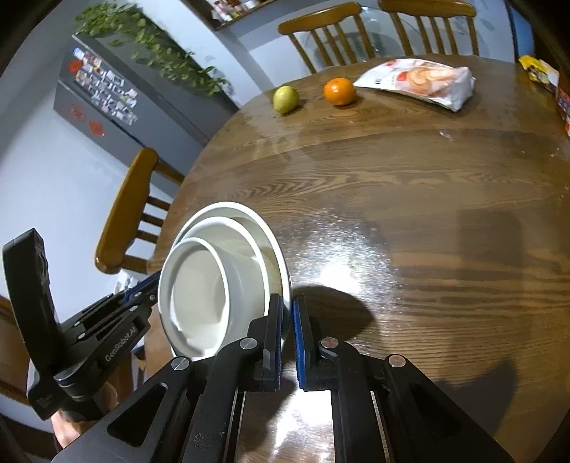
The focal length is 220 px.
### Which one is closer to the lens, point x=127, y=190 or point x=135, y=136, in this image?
point x=127, y=190

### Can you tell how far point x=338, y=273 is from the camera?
roughly 22.8 cm

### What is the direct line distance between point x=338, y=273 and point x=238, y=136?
roughly 42.1 cm

